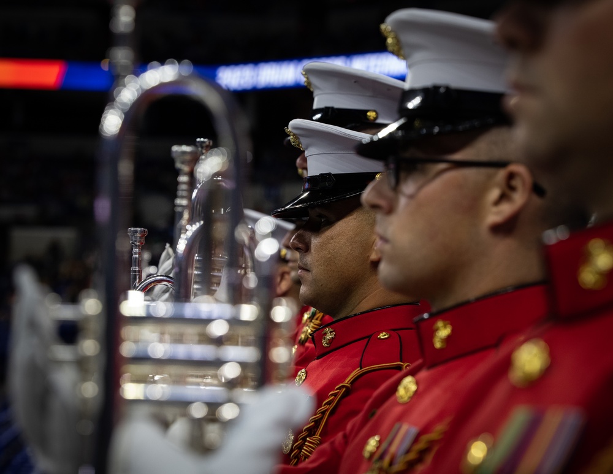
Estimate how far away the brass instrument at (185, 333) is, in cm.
174.5
